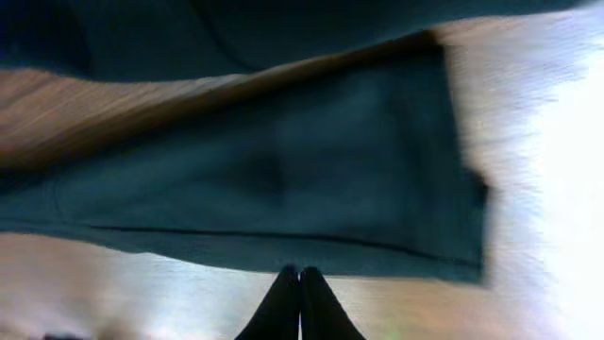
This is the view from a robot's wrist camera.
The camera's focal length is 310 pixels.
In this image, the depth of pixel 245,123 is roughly 113 millimetres.
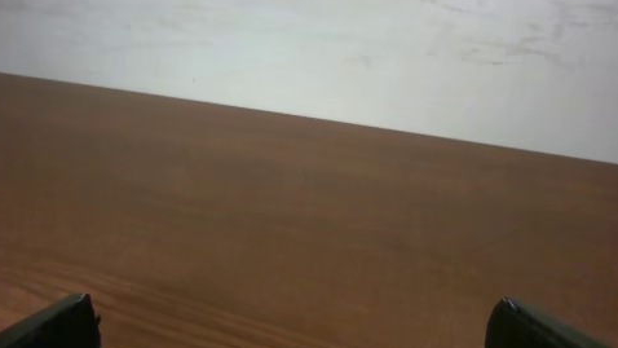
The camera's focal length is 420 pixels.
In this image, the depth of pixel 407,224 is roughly 424 millimetres.
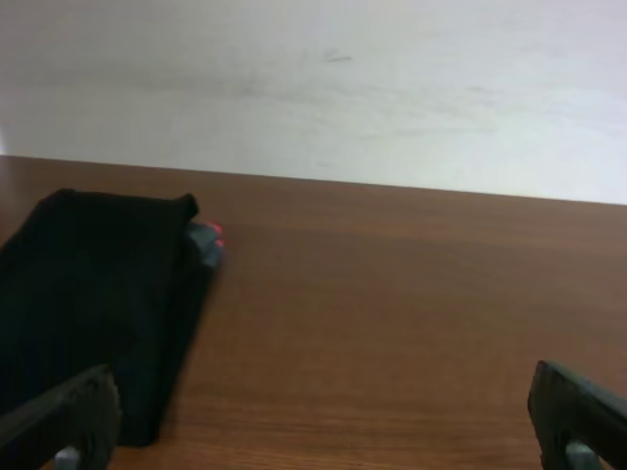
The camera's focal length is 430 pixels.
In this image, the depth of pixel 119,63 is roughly 575 millimetres.
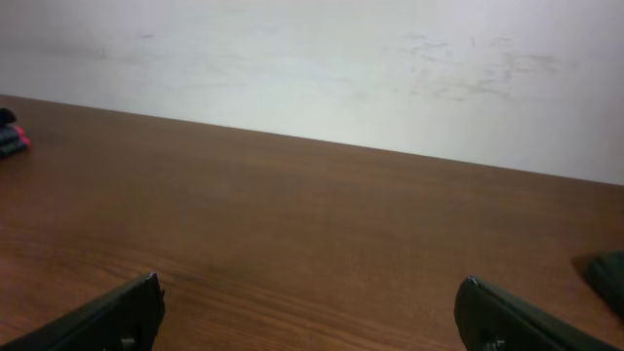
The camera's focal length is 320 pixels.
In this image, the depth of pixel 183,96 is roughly 678 millimetres.
